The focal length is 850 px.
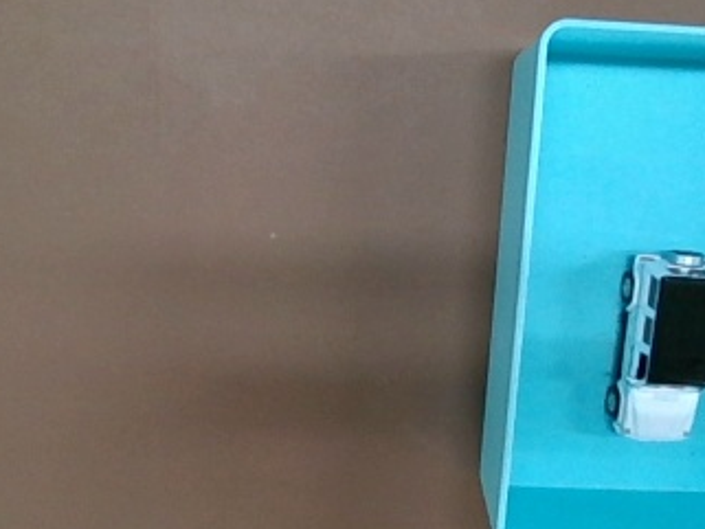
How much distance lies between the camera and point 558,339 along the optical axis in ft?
1.93

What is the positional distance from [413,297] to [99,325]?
0.701ft

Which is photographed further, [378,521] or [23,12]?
[378,521]

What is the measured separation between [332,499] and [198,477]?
0.315 feet

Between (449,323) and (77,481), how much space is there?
11.14 inches

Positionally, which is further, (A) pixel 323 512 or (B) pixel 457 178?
(A) pixel 323 512

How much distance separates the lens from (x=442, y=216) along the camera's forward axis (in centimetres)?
56.8

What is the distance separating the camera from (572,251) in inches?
22.71

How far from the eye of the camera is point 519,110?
521 millimetres

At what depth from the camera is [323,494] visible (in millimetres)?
601

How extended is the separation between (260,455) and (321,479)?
0.05 meters

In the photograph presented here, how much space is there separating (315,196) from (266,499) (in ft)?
0.71

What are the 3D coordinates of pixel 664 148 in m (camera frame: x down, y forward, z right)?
(-0.077, 0.565, 0.205)

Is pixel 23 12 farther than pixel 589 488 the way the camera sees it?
No

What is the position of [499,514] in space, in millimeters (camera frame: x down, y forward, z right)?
(150, 508, 88)

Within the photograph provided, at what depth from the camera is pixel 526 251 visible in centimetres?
48.1

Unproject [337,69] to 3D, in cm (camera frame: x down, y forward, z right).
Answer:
(-12.5, 54.7, -1.0)

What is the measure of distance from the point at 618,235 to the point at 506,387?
0.14 meters

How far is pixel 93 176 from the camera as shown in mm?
553

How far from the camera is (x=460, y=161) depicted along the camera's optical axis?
1.844 ft

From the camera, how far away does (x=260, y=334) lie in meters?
0.58
